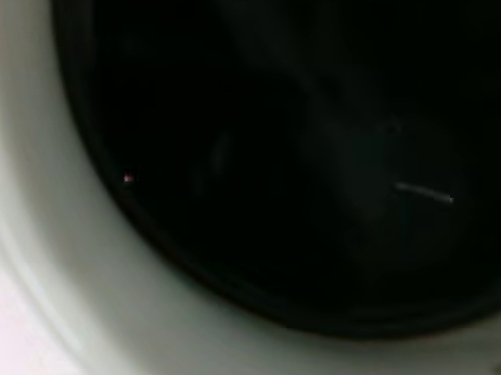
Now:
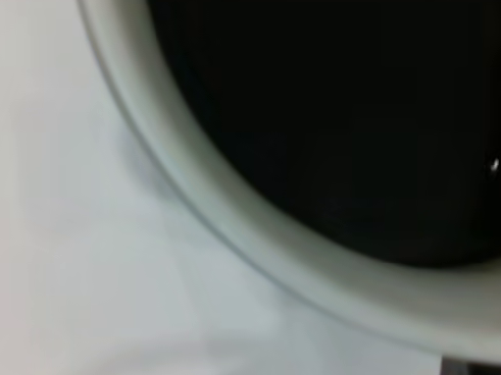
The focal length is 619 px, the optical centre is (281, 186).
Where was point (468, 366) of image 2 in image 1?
on the gripper
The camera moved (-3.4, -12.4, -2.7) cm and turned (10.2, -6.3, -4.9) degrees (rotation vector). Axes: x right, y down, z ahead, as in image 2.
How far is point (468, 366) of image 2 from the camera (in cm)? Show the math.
In image 1: it moves with the camera, so can't triangulate
Depth by eye ≈ 10.1 cm
